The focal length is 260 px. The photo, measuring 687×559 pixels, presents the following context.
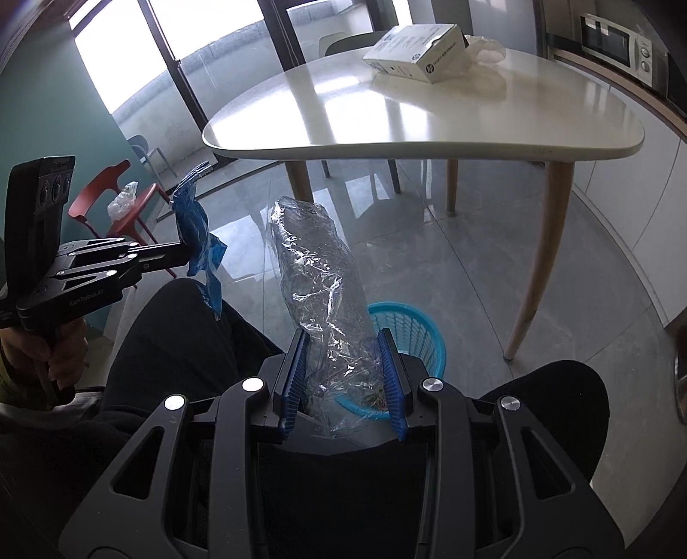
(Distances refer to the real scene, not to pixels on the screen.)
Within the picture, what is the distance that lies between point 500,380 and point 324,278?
75.7 cm

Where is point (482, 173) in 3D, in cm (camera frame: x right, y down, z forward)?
(73.9, -52.1, 118.6)

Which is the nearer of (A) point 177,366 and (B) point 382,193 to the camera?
(A) point 177,366

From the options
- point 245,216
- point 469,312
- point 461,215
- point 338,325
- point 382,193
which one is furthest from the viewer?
point 245,216

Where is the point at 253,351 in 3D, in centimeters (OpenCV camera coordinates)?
(-18.2, 16.3, 50.8)

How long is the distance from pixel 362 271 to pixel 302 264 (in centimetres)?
86.2

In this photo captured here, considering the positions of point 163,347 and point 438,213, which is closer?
point 163,347

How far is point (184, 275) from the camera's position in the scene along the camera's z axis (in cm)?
128.6

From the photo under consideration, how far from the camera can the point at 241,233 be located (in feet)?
4.46

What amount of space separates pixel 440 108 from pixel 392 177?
1.07m

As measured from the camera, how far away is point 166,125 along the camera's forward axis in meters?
2.29

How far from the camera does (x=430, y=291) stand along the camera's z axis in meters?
0.88

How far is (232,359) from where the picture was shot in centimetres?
37.5

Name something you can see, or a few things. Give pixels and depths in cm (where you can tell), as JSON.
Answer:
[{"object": "round white worktop", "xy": [430, 116], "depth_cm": 15.3}, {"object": "red chair", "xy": [142, 200], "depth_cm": 111.1}, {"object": "white cardboard box", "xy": [414, 54], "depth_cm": 18.8}, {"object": "blue mesh basket", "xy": [412, 327]}, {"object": "crumpled clear plastic bag", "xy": [318, 275]}]

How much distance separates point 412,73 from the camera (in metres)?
0.21

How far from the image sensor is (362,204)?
1.24 metres

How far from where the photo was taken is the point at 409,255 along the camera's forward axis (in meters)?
0.99

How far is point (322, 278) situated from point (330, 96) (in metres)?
0.21
